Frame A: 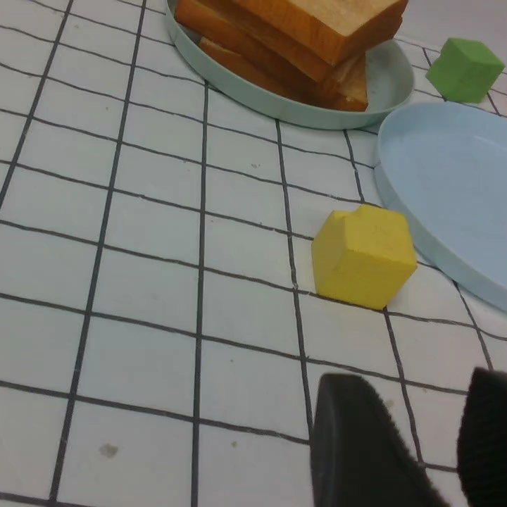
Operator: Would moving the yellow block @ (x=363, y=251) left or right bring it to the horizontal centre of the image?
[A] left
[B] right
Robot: A
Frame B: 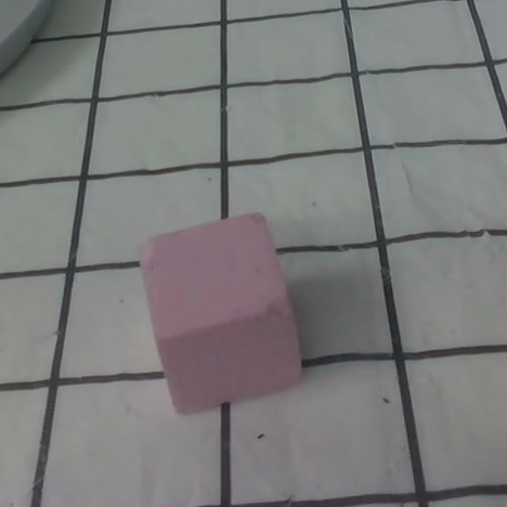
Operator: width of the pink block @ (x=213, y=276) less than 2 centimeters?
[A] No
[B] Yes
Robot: A
